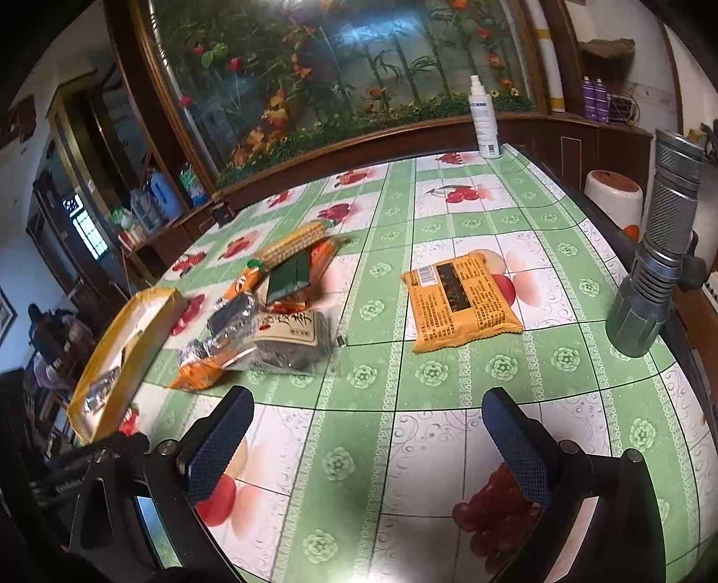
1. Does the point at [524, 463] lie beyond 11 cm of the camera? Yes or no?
no
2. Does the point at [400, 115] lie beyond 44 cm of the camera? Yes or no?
yes
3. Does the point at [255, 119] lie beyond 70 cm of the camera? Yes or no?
yes
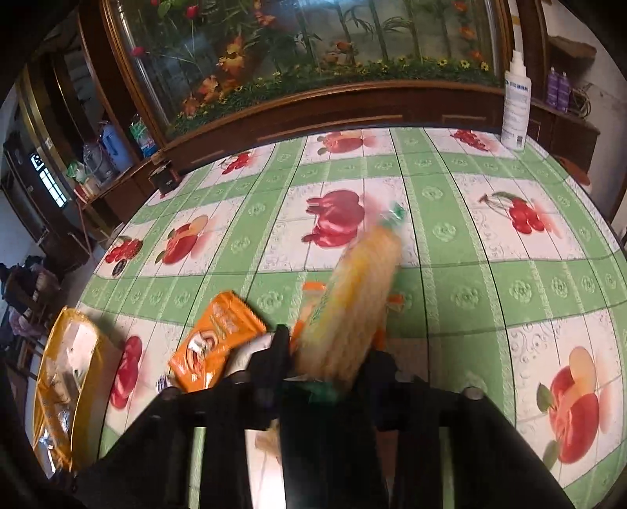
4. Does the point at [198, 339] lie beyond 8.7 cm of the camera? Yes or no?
yes
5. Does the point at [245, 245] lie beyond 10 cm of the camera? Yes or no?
yes
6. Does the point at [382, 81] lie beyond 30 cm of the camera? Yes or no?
yes
